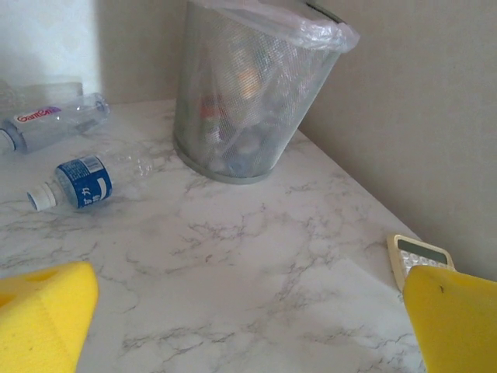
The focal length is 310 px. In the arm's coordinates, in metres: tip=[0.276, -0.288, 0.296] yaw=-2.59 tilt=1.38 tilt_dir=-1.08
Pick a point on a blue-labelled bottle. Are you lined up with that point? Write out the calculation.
Blue-labelled bottle: at (81, 183)
Spot straight below the gripper: below the image
Gap right in the image ≈ -0.155 m
Gap up in the image ≈ 0.234 m
Image right, in the arm's axes = (cos(yaw), sin(yaw)) = (cos(-2.59), sin(-2.59)) = (-0.852, -0.524)
Image up, in the arm's axes = (-sin(yaw), cos(yaw)) = (0.524, -0.852)
Move = gap right × image right + gap up × image up = -0.155 × (-0.852, -0.524) + 0.234 × (0.524, -0.852) = (0.255, -0.118) m
Goal = tip + move = (0.276, -0.288) + (0.255, -0.118) = (0.531, -0.406) m
Distance to move = √(0.255² + (-0.118)²) = 0.281 m
Lined up (within 0.02 m)? 0.281 ≥ 0.02, so no
